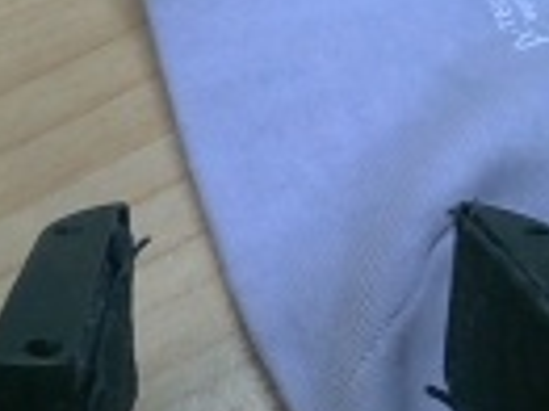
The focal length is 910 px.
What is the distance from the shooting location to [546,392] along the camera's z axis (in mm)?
79

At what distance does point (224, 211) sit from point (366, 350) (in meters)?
0.031

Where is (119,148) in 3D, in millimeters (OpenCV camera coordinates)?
(-25, -9, 146)

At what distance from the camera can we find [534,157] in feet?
0.394

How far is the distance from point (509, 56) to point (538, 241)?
0.050 meters

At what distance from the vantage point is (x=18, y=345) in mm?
70

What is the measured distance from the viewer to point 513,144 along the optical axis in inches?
4.69

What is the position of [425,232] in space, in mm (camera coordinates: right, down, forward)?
(18, 3, 111)

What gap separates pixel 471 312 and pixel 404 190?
25mm

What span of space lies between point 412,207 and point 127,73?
0.063 m

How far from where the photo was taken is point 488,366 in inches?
3.54

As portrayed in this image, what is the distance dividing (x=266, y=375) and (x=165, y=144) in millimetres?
42

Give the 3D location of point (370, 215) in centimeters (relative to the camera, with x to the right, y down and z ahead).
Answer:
(1.2, 0.1, 11.6)

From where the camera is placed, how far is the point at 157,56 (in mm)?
155

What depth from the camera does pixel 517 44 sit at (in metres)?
0.136

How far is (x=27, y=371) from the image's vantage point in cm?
6.8

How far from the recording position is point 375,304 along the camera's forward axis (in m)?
0.109
